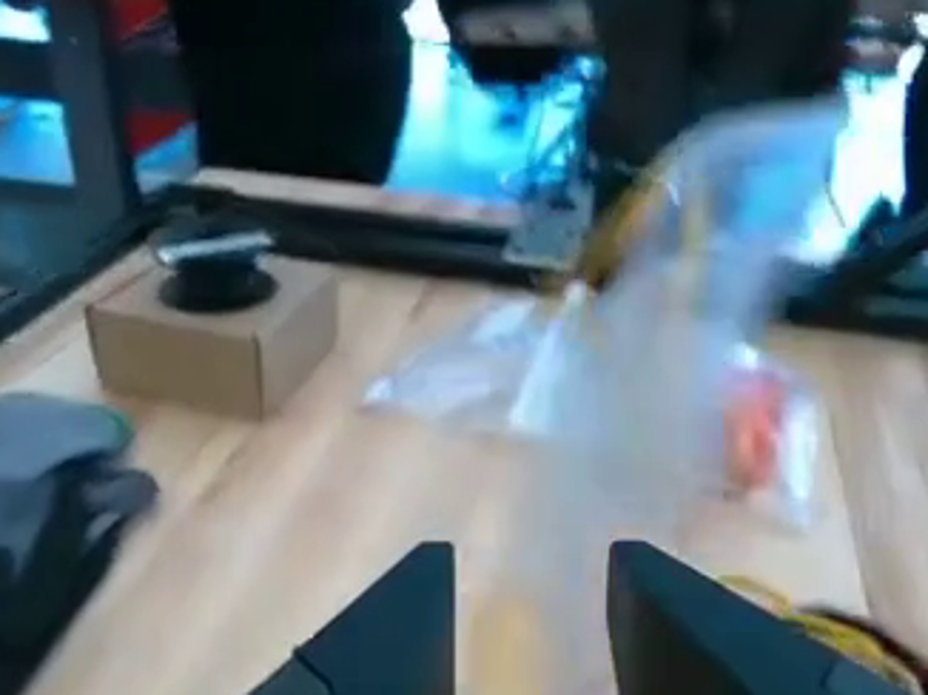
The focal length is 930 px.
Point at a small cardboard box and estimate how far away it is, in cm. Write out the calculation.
Pixel: (217, 363)
Edges: (92, 337), (334, 337)
Span in pixels = 334 - 92 = 242 px
Actual span: about 13.7 cm
Distance from the camera = focal length * actual span / span in pixels = 930 * 13.7 / 242 = 52.6 cm
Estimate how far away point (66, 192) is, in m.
1.975
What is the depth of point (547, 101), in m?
0.318
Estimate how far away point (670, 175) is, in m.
0.245
